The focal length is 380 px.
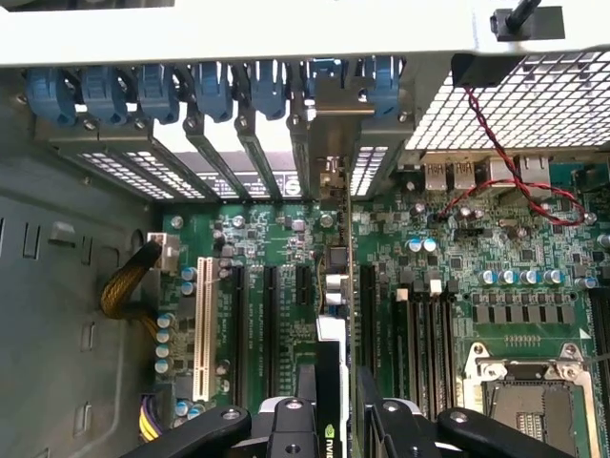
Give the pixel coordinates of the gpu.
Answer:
[330,382]

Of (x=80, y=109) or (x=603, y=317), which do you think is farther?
(x=603, y=317)

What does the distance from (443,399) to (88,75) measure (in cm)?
24.4

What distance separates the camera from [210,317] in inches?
9.06

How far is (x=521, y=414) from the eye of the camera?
22.4 cm

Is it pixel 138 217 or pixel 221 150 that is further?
pixel 138 217

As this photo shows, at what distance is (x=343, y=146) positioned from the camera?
0.518ft

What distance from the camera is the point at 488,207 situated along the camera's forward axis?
244mm

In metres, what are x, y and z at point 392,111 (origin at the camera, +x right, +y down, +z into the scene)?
(0.032, -0.045, 0.138)

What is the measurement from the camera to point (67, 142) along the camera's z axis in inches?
5.81

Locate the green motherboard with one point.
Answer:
(457, 248)

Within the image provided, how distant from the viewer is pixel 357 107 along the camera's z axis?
13.2cm

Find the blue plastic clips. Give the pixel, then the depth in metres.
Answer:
(157,91), 0.132 metres

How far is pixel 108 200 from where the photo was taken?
202mm

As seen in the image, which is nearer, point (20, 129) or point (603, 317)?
point (20, 129)

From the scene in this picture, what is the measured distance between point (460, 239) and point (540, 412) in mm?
114

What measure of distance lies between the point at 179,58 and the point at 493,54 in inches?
3.45

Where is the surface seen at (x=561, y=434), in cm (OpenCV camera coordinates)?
(15.4, 12.0, 22.1)

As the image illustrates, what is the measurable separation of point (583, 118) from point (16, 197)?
0.25 meters

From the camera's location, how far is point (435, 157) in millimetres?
224
